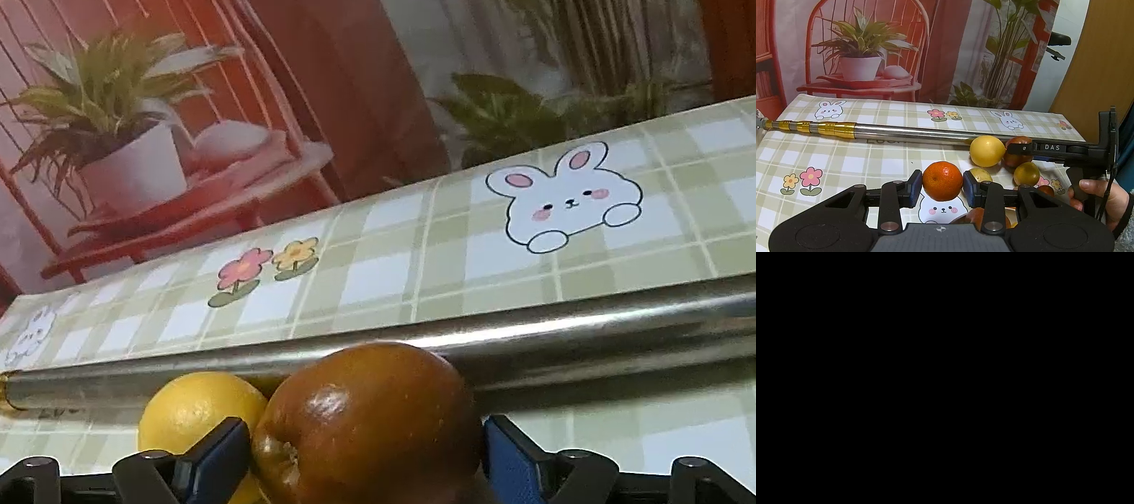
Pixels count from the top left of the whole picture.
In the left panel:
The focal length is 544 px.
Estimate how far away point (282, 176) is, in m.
0.585
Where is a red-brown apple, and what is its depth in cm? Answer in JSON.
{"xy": [371, 440], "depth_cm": 12.2}
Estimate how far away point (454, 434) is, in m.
0.128
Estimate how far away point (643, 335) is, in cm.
16.0
